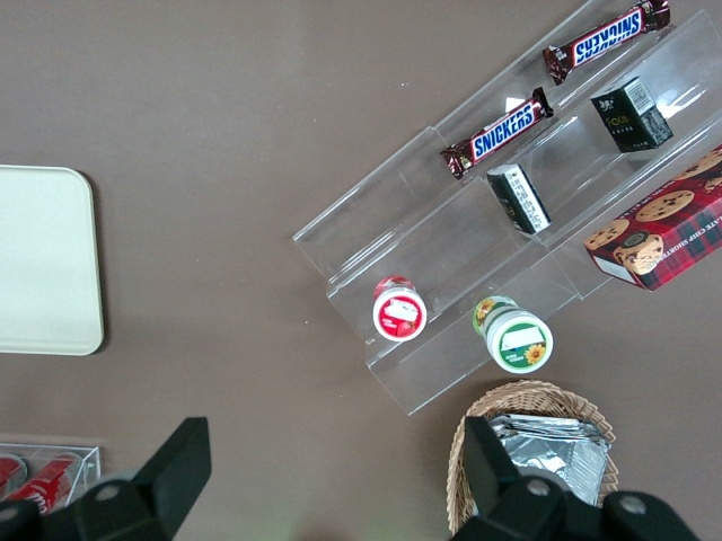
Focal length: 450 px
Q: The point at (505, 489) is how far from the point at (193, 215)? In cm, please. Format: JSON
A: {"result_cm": 56.7}
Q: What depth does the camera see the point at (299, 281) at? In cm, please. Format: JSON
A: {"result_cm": 61.0}
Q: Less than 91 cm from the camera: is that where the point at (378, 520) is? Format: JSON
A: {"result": true}
